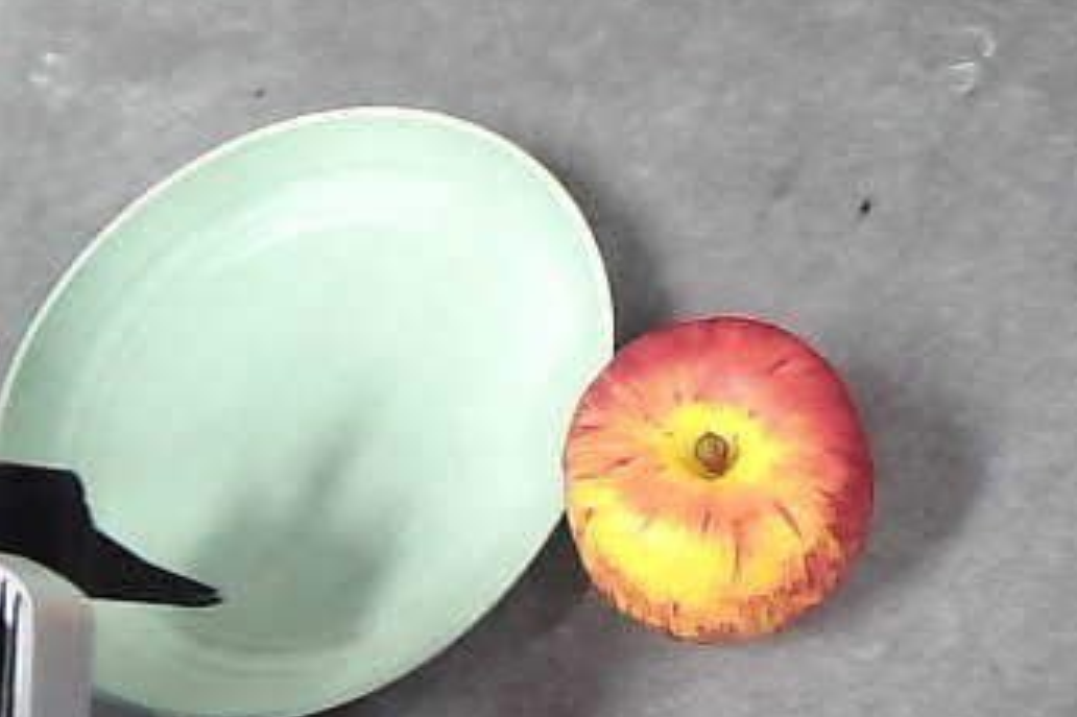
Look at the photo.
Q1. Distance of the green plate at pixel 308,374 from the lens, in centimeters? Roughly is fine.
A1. 44 cm or so.

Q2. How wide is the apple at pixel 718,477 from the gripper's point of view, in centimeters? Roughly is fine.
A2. Maybe 6 cm.

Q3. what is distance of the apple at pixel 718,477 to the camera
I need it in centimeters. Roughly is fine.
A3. Roughly 30 cm from the viewpoint.

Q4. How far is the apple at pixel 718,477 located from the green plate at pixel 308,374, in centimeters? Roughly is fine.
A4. About 17 cm apart.

